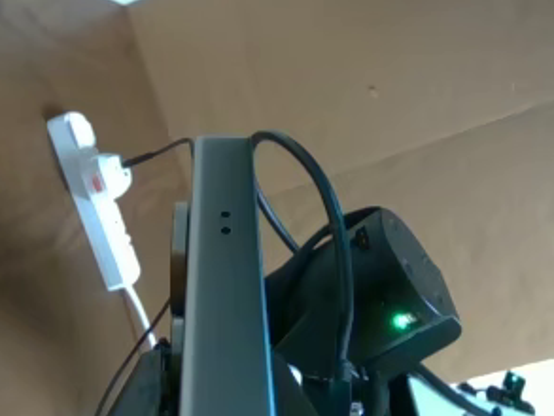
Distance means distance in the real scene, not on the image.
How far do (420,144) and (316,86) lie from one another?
0.197m

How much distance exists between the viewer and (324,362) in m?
0.267

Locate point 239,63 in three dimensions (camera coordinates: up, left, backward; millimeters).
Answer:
(251, 66, -1049)

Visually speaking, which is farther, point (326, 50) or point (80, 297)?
point (326, 50)

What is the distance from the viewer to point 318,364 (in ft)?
0.878

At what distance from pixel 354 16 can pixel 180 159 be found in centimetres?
39.6

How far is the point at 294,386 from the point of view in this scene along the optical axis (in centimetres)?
8.2

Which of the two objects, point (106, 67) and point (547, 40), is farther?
point (547, 40)

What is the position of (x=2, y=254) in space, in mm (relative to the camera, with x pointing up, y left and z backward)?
(-40, 239, -523)

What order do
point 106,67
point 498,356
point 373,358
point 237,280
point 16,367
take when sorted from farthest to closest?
point 498,356 → point 106,67 → point 16,367 → point 373,358 → point 237,280

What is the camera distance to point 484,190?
3.369 feet

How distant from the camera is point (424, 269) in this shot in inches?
11.49

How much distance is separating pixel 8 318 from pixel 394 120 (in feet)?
2.330

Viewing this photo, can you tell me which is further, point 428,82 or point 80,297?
point 428,82

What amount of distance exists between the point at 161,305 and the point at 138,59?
0.455m

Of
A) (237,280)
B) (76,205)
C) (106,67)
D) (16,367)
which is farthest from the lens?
(106,67)

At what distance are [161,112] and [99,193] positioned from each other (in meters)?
0.438

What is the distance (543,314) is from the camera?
3.432 ft

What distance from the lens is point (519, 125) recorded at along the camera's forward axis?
1.003 m

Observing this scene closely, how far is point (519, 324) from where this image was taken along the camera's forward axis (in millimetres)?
1055

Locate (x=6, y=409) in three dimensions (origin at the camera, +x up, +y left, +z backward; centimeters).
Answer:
(-15.6, 21.0, -47.1)

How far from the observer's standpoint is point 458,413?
1.188ft
